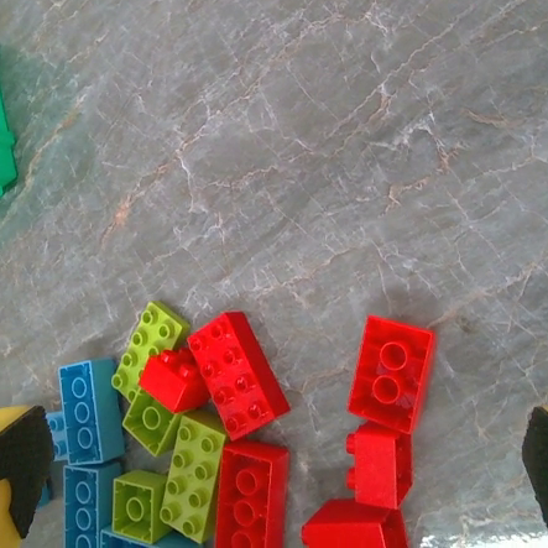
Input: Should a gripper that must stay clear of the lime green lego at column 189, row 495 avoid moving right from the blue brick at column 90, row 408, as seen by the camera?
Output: yes
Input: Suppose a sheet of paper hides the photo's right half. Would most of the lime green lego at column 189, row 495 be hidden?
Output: no
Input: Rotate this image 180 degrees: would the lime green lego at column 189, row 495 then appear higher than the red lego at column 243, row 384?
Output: yes
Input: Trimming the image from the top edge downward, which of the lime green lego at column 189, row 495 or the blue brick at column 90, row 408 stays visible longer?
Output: the lime green lego
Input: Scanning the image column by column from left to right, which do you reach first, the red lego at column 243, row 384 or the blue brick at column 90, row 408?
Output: the blue brick
